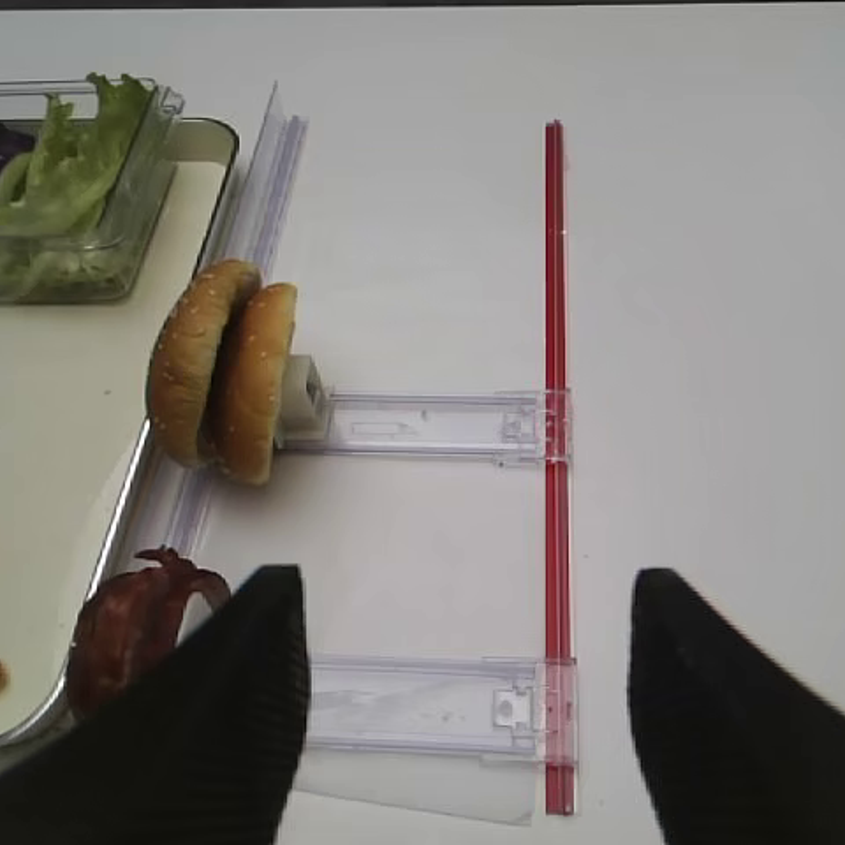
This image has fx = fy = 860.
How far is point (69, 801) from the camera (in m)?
0.067
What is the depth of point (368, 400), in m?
0.419
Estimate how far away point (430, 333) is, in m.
0.443
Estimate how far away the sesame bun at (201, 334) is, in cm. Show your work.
Real span ≈ 8.3 cm
Edges: (169, 456), (222, 260)
Span in pixels = √((222 − 169)² + (456 − 260)²) = 203 px
Depth = focal length × real span ÷ span in pixels = 860 × 8.3 ÷ 203 = 35.2 cm
